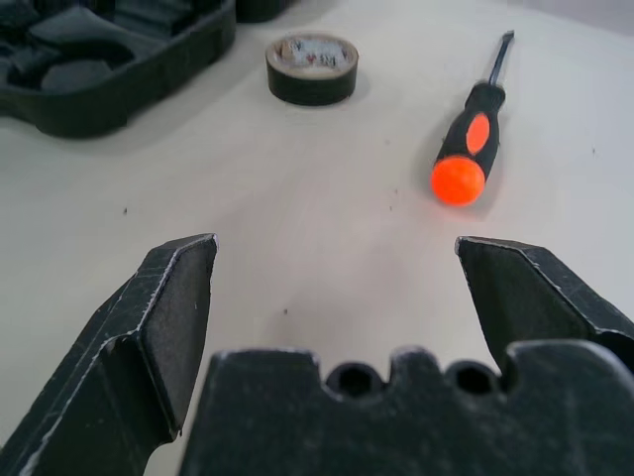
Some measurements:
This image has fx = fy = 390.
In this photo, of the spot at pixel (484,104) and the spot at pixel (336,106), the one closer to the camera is the spot at pixel (484,104).
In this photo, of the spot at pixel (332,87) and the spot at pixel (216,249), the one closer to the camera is the spot at pixel (216,249).
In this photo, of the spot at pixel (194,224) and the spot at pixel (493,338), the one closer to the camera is the spot at pixel (493,338).
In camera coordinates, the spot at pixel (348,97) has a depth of 24.8 cm.
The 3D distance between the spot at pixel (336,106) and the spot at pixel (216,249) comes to 16.1 cm.
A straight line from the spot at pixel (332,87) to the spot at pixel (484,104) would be 8.3 cm long.
